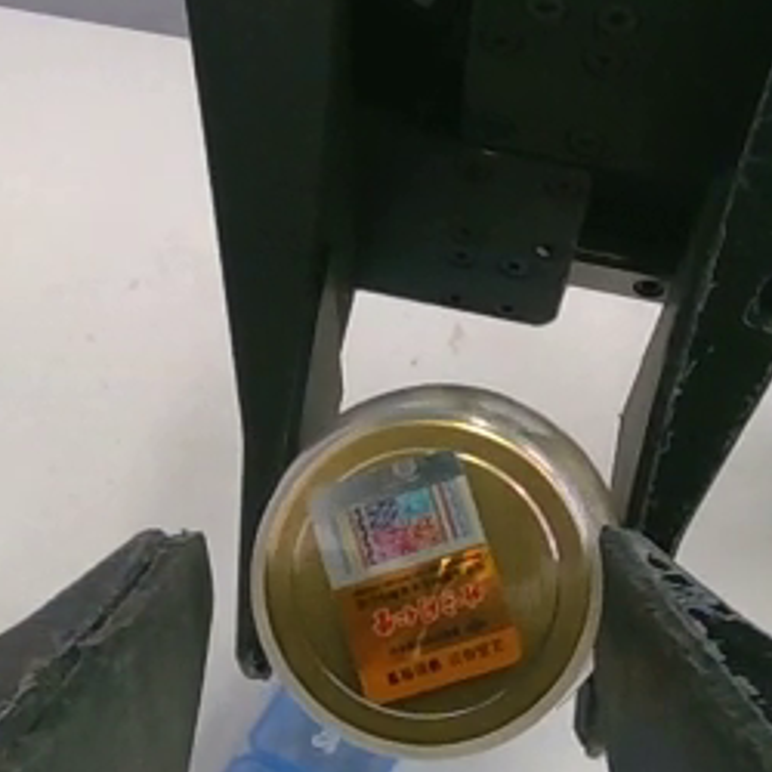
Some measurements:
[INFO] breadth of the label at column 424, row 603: 1.8 centimeters
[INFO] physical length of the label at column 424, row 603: 2.5 centimeters
